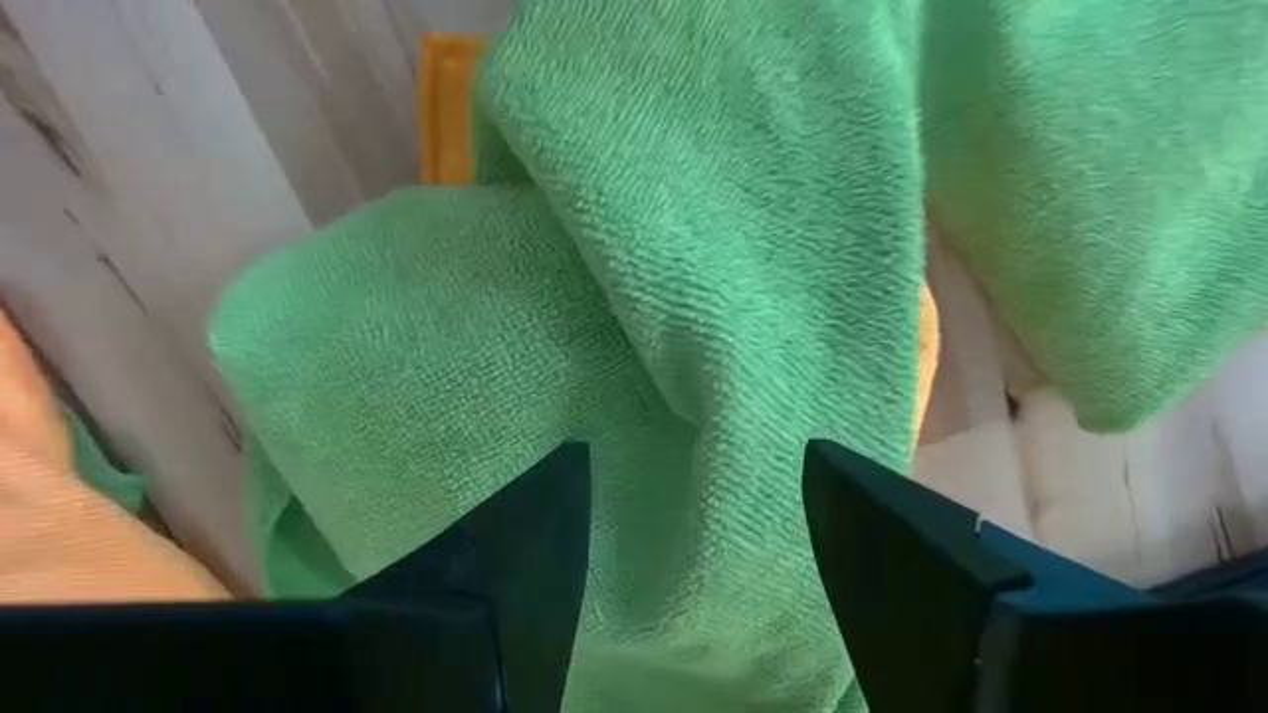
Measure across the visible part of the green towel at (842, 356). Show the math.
Real size ≈ 25.9 cm
Endpoints: (216, 356), (1219, 356)
Apparent size = 1219 - 216 = 1003 px
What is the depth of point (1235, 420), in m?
0.215
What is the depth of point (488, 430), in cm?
14.6
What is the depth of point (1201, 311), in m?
0.166
